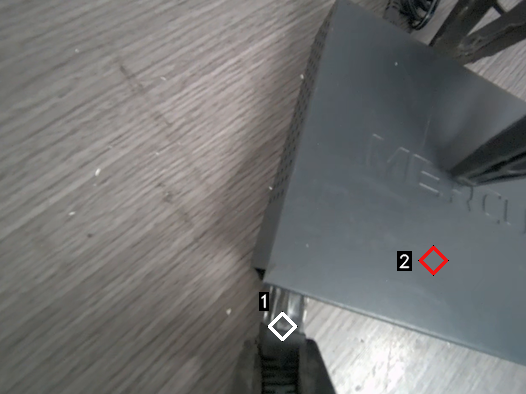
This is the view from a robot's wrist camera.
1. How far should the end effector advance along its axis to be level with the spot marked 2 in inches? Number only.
0.8
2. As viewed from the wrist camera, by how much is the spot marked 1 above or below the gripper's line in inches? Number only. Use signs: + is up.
0.5
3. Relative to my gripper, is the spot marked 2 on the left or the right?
right
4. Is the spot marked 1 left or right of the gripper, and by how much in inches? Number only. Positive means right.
0.1
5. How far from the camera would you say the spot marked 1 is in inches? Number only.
3.5
